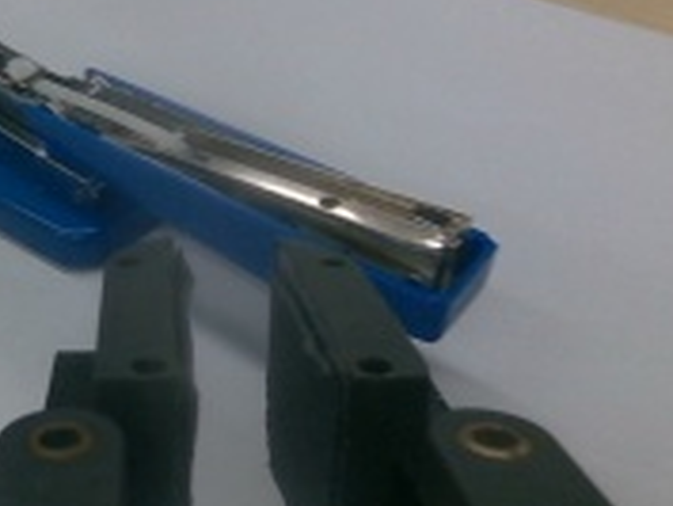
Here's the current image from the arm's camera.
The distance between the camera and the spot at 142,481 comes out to 7 centimeters.
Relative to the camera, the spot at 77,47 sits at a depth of 28 centimeters.
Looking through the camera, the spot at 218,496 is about 16 centimeters away.
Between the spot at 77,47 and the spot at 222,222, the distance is 14 centimeters.
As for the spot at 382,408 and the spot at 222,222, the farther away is the spot at 222,222.
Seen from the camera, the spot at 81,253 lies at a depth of 19 centimeters.
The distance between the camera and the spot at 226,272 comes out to 20 centimeters.
